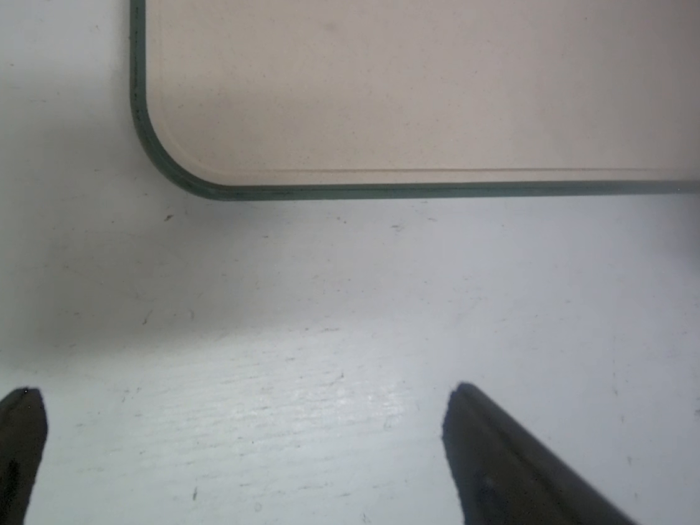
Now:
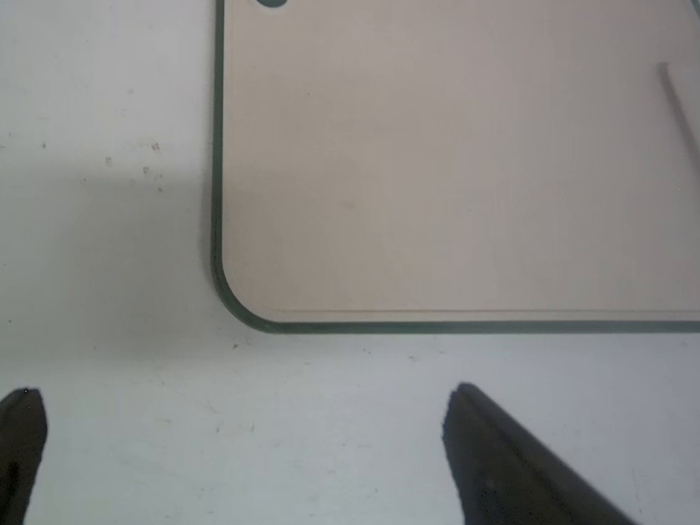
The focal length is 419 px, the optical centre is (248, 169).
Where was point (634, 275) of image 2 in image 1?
[655, 129]
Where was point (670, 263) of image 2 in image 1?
[694, 115]
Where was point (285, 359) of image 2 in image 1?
[235, 232]
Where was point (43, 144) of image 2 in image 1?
out of view
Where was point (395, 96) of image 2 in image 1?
out of view
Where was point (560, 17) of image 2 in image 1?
out of view
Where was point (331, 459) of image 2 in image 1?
[289, 345]
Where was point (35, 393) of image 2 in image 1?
on the gripper
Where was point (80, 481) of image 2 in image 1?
out of view
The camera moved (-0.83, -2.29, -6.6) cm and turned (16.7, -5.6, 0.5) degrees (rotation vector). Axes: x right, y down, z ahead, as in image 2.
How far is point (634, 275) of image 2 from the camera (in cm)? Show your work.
In image 1: (655, 129)
Lens distortion: small
Corrected for the turn = (655, 129) rotated by (-16.7, 5.6, -0.5) degrees = (750, 251)
Shift in x = 750 − 634 = 116 px
Pixels from centre = 750 − 248 = 502 px
Depth = (focal length × move right − pixels from centre × move ahead) / shift = (419 × (-0.83) − 502 × (-6.6)) / 116 = (-347.77 − (-3313.2)) / 116 = 2965.43 / 116 = 25.6 cm
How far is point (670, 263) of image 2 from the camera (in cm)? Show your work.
In image 1: (694, 115)
Lens distortion: small
Corrected for the turn = (694, 115) rotated by (-16.7, 5.6, -0.5) degrees = (794, 234)
Shift in x = 794 − 670 = 124 px
Pixels from centre = 794 − 248 = 546 px
Depth = (focal length × move right − pixels from centre × move ahead) / shift = (419 × (-0.83) − 546 × (-6.6)) / 124 = (-347.77 − (-3603.6)) / 124 = 3255.83 / 124 = 26.3 cm
